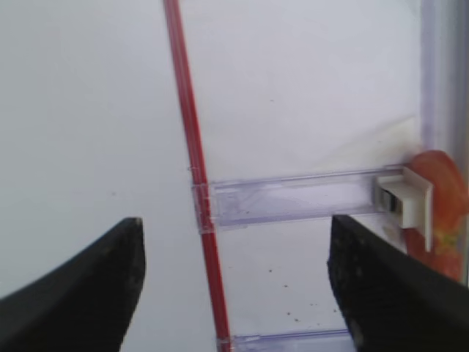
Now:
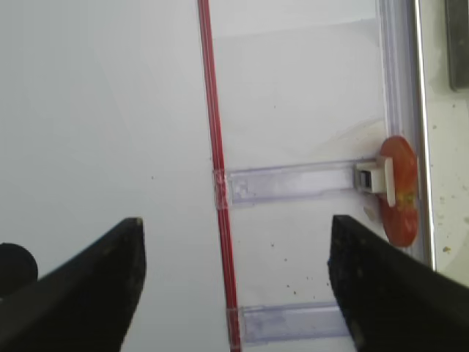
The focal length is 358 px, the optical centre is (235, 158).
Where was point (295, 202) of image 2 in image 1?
[298, 222]
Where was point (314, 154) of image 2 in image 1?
[323, 163]
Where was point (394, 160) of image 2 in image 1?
[435, 188]
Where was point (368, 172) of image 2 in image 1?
[398, 199]
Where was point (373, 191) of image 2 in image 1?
[404, 225]
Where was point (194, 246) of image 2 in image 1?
[175, 274]
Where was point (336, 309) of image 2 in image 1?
[344, 335]
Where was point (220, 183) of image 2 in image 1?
[203, 201]
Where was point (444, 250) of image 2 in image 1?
out of view
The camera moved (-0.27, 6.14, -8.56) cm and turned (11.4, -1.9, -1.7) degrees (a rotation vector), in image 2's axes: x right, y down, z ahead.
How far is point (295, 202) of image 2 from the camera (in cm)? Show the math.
In image 1: (298, 222)
Lens distortion: small
With the camera's turn undone = (298, 222) rotated by (-11.4, 1.9, 1.7) degrees = (311, 302)
Parallax in y = 302 - 202 = 100 px
Pixels from centre = 302 - 158 = 144 px
Depth = (focal length * move down - pixels from centre * move ahead) / parallax = (358 * 6.14 - 144 * (-8.56)) / 100 = (2198.12 - (-1232.64)) / 100 = 3430.76 / 100 = 34.3 cm
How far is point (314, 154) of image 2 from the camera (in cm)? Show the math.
In image 1: (323, 163)
Lens distortion: small
With the camera's turn undone = (323, 163) rotated by (-11.4, 1.9, 1.7) degrees = (337, 239)
Parallax in y = 239 - 154 = 85 px
Pixels from centre = 239 - 158 = 81 px
Depth = (focal length * move down - pixels from centre * move ahead) / parallax = (358 * 6.14 - 81 * (-8.56)) / 85 = (2198.12 - (-693.36)) / 85 = 2891.48 / 85 = 34.0 cm
